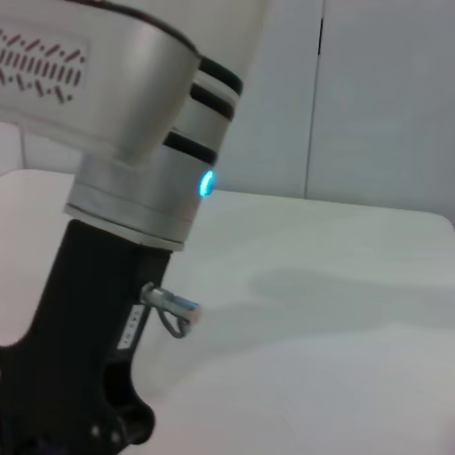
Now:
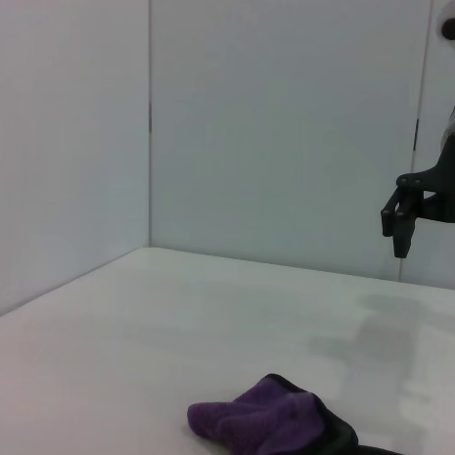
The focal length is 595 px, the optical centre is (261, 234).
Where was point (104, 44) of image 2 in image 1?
out of view
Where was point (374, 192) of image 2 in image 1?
[276, 102]
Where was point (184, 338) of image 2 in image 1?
hidden
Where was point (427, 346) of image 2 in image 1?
[336, 268]
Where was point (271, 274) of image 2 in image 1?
hidden
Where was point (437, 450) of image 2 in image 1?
[353, 384]
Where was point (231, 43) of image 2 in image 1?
out of view
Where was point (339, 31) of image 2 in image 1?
out of view
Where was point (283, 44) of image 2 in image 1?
out of view
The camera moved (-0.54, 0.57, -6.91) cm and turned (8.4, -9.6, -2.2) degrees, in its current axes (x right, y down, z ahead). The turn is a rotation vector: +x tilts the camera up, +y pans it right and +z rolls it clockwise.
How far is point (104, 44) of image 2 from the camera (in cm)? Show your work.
Match in image 1: out of view, so can't triangulate
Estimated depth ≈ 77.5 cm
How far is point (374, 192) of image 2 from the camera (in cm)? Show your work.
Match in image 1: (276, 102)
Lens distortion: small
Without the rotation = (276, 102) rotated by (-8.4, 9.6, 2.2) degrees = (379, 192)
Shift in x = 379 - 374 = 5 px, too small to triangulate
Estimated depth ≈ 85.0 cm
